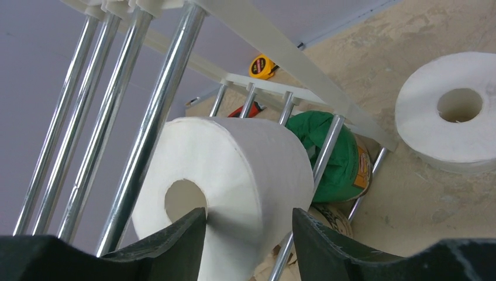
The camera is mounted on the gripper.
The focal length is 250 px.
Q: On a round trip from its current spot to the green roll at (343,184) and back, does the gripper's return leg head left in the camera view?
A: yes
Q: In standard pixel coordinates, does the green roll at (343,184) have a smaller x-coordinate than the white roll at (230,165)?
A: no
